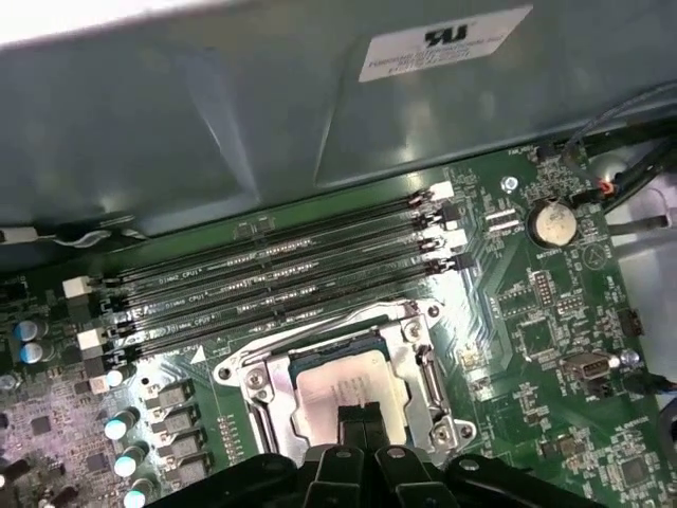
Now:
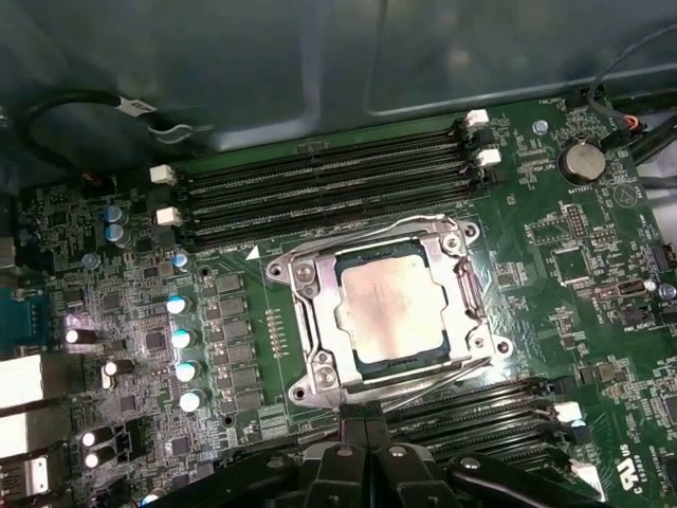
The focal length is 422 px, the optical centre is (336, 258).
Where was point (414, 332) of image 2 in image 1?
hidden
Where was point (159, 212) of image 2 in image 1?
[80, 335]
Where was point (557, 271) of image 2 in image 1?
[523, 345]
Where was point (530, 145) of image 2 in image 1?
[498, 205]
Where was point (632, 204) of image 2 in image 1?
[600, 265]
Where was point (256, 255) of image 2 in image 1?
[202, 357]
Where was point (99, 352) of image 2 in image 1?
[35, 482]
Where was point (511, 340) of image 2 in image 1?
[475, 423]
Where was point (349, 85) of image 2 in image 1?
[292, 177]
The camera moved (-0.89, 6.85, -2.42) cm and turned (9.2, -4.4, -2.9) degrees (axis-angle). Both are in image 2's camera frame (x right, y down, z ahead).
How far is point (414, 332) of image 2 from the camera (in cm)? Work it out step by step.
In image 1: hidden, so can't triangulate
Depth ~ 18.3 cm
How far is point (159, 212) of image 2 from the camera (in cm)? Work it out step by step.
In image 1: (80, 335)
Lens distortion: small
Corrected for the turn = (80, 335) rotated by (-9.2, 4.4, 2.9) degrees = (108, 390)
Shift in y = 390 - 212 = 178 px
Pixels from centre = 390 - 258 = 132 px
Depth = (focal length * move down - pixels from centre * move ahead) / shift = (422 * 6.85 - 132 * (-2.42)) / 178 = (2890.7 - (-319.44)) / 178 = 3210.14 / 178 = 18.0 cm
